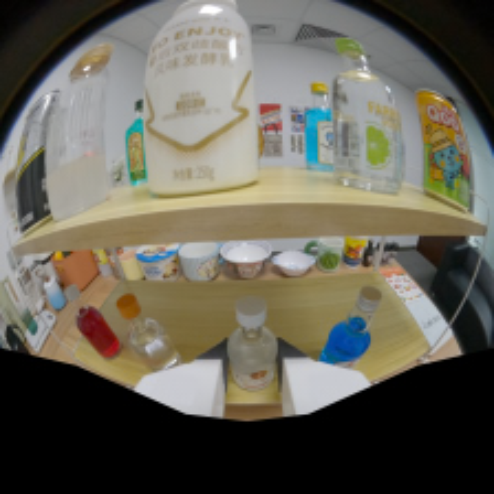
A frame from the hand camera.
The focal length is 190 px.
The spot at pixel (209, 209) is 16.8 cm above the shelf.
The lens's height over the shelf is 18.1 cm.
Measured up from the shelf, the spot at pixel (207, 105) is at 20.3 cm.
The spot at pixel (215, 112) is 19.9 cm above the shelf.
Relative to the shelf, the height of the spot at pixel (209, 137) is 19.0 cm.
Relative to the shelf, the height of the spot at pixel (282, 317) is 0.0 cm.
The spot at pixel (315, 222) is 16.3 cm above the shelf.
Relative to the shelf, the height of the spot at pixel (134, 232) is 16.3 cm.
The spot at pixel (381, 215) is 16.6 cm above the shelf.
